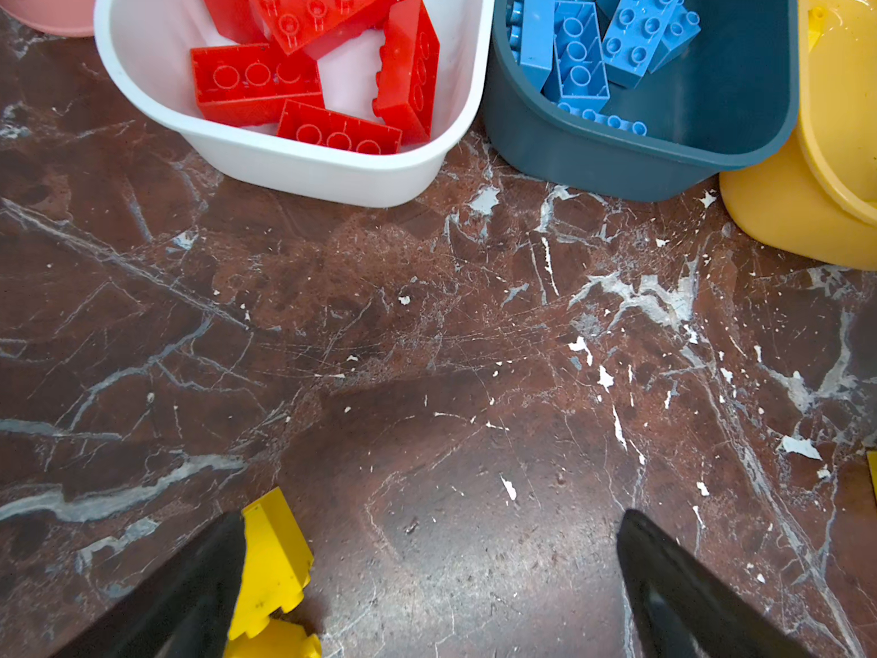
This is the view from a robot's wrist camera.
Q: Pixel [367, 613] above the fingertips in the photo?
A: No.
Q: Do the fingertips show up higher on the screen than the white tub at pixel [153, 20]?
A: No.
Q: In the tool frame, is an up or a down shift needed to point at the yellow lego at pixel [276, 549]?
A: Down.
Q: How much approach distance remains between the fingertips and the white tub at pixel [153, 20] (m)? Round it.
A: 0.16 m.
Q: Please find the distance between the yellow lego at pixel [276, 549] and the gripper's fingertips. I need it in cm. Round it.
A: 10 cm.
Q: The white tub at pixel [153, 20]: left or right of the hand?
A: Left.
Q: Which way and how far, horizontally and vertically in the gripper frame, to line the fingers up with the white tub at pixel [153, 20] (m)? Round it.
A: Left: 0.13 m / up: 0.13 m.
